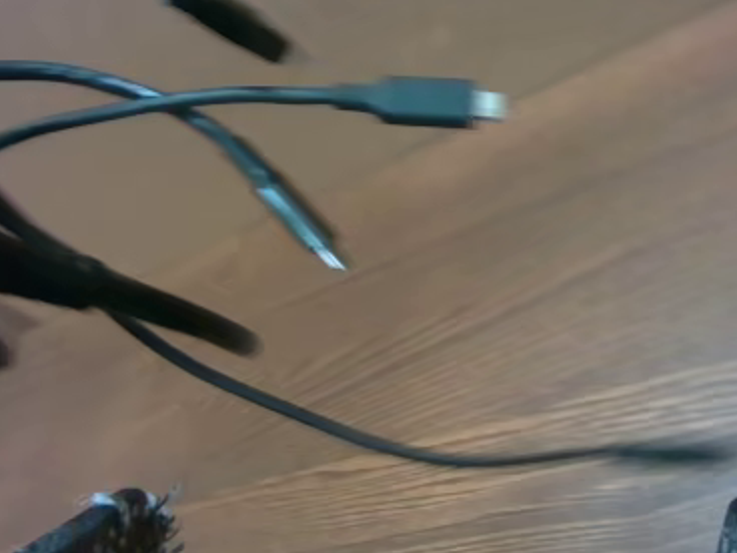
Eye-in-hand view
Work out how far the surface at (667, 481) is from the camera's viewpoint.
(A) 0.597 m (B) 0.392 m (C) 0.258 m (D) 0.169 m
=> B
What's the spatial distance between the surface at (99, 371) and the surface at (233, 315)?
(A) 1.132 m (B) 0.117 m (C) 0.531 m (D) 0.249 m
=> D
What's the spatial distance between the surface at (667, 481) and the surface at (719, 81)?
(A) 0.535 m (B) 1.159 m (C) 0.787 m (D) 0.363 m
=> D
